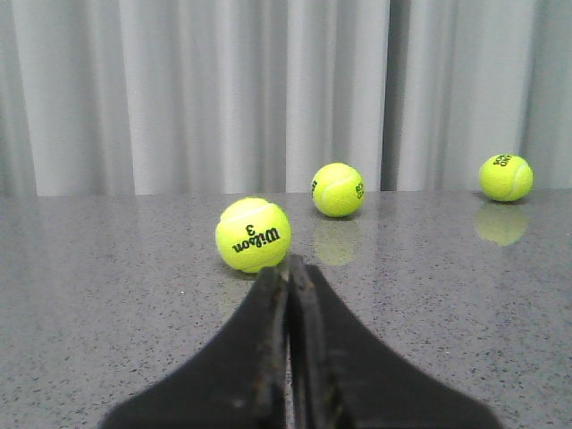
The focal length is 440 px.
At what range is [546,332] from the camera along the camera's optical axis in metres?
0.306

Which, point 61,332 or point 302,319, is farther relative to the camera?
point 61,332

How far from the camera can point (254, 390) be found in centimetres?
6.3

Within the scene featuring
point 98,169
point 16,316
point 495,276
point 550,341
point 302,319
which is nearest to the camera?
point 302,319

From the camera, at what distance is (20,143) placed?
657mm

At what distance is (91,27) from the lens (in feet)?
2.097

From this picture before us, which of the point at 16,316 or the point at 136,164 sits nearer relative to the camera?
the point at 16,316

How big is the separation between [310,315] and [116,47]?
64.5 cm

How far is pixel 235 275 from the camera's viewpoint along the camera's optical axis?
39.8 centimetres

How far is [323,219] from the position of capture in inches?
21.67

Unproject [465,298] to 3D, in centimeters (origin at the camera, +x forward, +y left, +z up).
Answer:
(35.3, -14.3, -8.3)

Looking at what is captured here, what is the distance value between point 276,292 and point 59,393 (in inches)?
8.55

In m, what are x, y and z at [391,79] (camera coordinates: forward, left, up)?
(0.660, -0.156, 0.172)

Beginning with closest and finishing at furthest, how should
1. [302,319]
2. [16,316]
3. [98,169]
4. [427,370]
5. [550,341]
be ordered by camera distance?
[302,319], [427,370], [550,341], [16,316], [98,169]

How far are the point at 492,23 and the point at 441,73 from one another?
9.5cm

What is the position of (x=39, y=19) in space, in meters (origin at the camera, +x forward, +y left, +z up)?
(0.605, 0.338, 0.240)

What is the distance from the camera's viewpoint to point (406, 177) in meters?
0.681

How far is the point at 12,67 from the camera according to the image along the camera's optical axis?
625 millimetres

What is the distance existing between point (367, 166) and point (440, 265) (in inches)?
10.99

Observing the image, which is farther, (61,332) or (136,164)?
(136,164)

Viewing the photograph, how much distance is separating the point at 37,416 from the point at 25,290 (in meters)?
0.169

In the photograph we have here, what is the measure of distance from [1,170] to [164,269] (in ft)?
1.419

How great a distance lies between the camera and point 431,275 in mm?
394
